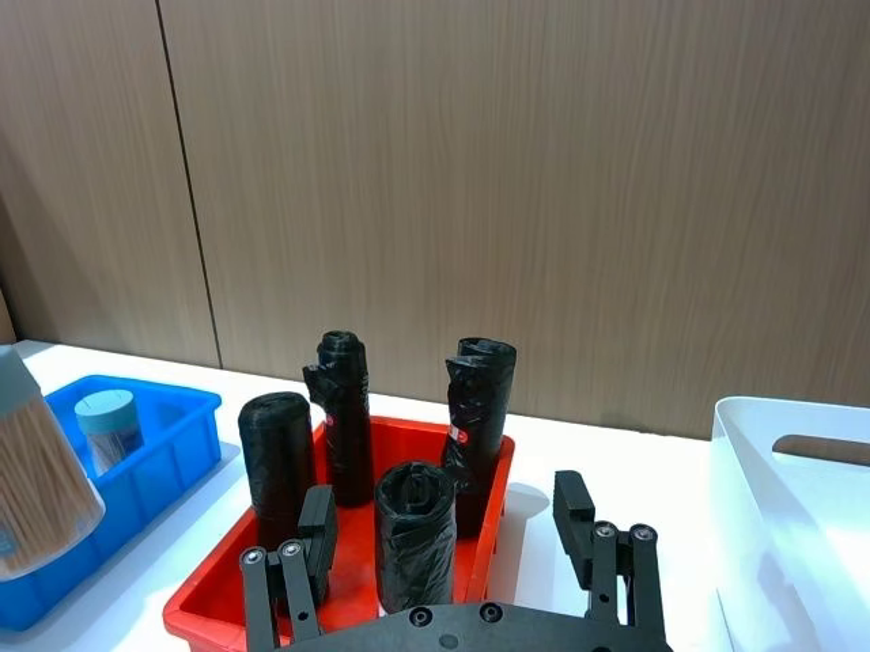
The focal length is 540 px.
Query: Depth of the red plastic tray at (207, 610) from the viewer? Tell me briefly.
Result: The red plastic tray at (207, 610) is at a depth of 32.7 centimeters.
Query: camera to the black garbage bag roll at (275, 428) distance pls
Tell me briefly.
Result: From the lens, the black garbage bag roll at (275, 428) is about 32.4 centimeters away.
